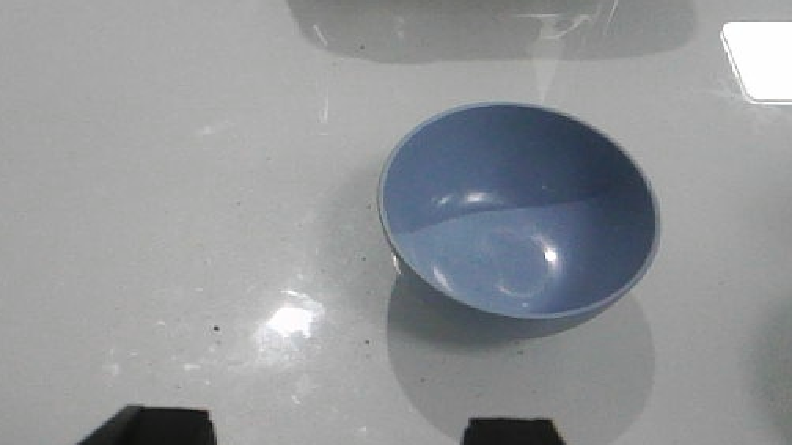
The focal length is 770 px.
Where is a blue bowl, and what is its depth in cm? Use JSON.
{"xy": [514, 206], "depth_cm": 43.2}
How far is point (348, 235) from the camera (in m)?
0.430
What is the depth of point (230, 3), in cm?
54.0
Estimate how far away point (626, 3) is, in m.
0.541
